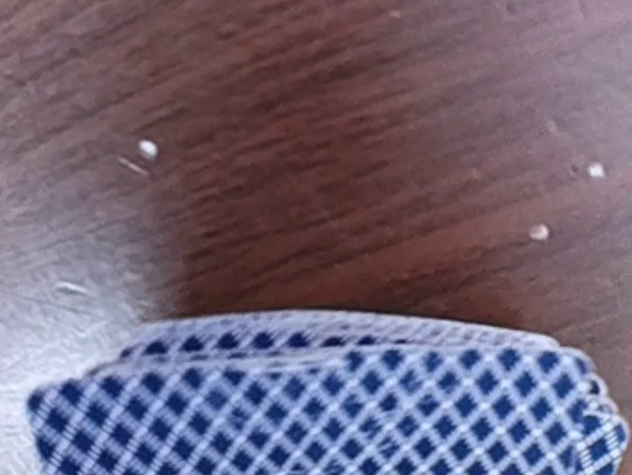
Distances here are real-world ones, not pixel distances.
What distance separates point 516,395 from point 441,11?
0.154 ft

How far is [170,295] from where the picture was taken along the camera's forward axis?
3.37 inches

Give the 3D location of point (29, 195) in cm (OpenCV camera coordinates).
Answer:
(-4.1, -0.5, 8.1)

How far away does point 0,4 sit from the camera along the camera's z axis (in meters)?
0.07

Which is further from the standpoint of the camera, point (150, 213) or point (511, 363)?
point (150, 213)

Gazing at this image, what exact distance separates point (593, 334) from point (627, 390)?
0.01m

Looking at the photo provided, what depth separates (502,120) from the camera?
7.7 cm

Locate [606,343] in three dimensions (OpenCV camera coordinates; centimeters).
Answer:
(4.6, 1.8, 8.8)

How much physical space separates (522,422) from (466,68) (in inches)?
1.73

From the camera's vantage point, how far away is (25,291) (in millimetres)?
86

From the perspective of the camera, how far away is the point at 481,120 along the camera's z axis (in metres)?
0.08

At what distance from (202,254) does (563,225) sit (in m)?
0.05

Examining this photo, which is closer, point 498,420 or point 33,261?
point 498,420

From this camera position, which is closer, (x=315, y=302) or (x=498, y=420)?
(x=498, y=420)

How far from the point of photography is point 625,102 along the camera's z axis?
7.5cm

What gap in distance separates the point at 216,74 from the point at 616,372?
0.08 m

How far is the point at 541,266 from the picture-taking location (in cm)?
8.4

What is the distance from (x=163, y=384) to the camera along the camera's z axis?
59 mm

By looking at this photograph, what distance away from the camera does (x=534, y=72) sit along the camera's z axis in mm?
74

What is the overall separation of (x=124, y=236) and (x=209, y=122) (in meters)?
0.02

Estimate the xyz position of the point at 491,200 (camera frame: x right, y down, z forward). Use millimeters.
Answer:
(24, -5, 80)
